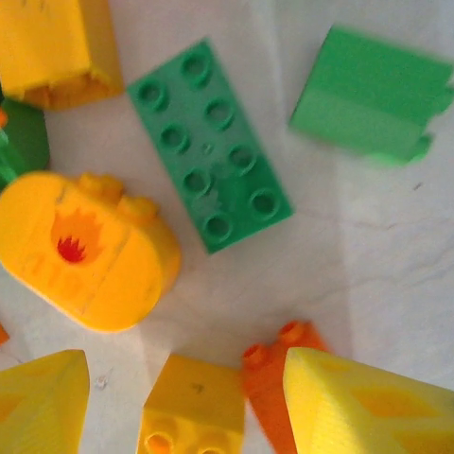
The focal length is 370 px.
[request] If someone behind the camera can't find the orange studded brick at (270, 374), should I say check to the right or left of the small yellow studded brick at (193, 411)?
(1) right (2) left
[reply] 1
[request] Of the orange studded brick at (270, 374) and the small yellow studded brick at (193, 411), how many sit further right in the photo than the small yellow studded brick at (193, 411): one or none?
(1) none (2) one
[reply] 2
